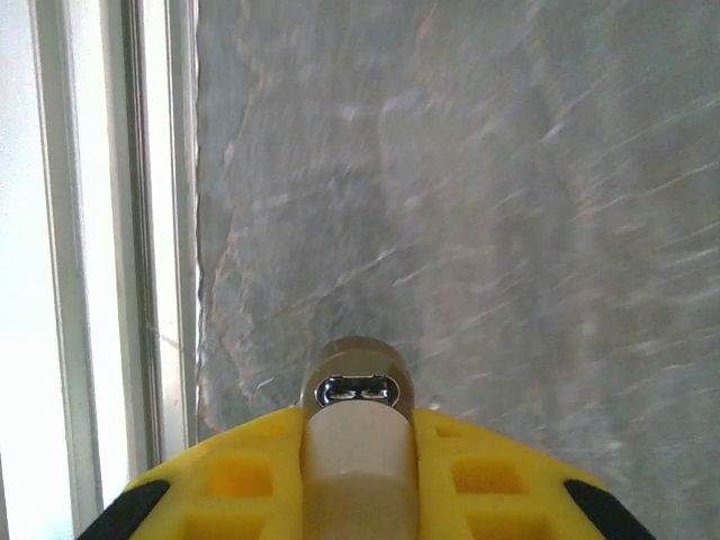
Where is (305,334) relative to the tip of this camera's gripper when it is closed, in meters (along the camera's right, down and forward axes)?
(-0.019, -0.014, 0.043)

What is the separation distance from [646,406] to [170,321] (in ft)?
0.519

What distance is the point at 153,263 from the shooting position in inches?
5.16

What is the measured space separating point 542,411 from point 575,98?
10.0 centimetres

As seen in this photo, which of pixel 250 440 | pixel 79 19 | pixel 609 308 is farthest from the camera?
pixel 609 308

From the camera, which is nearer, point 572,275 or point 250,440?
point 250,440

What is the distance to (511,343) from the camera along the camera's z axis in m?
0.141

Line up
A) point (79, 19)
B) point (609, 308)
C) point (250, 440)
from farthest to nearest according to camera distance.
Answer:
point (609, 308) > point (79, 19) > point (250, 440)

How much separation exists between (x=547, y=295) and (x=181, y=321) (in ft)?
0.375

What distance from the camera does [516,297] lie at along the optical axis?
5.48 inches

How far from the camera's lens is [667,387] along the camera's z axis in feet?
0.482

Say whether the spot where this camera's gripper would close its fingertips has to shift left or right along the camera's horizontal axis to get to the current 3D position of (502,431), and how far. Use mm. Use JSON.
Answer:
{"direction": "right", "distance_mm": 45}

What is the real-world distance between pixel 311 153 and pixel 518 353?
9.1 centimetres

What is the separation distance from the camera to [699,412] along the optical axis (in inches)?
5.86

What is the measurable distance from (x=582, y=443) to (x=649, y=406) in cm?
2.6

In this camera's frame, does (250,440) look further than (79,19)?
No

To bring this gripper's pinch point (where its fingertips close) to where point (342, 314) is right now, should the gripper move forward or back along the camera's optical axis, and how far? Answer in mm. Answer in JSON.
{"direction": "forward", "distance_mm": 43}

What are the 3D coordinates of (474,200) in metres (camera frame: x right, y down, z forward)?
(0.033, -0.020, 0.134)

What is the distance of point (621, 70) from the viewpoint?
5.17 inches

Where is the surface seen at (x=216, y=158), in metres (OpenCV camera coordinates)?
(-0.043, -0.032, 0.128)

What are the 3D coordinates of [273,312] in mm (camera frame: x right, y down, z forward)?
(-28, 14, 135)

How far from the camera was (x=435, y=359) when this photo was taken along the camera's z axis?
0.460 ft

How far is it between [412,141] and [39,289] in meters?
0.119

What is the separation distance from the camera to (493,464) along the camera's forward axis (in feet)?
0.230

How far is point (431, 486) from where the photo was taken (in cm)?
6.7

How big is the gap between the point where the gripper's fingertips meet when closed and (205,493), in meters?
0.036

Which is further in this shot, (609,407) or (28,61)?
(609,407)
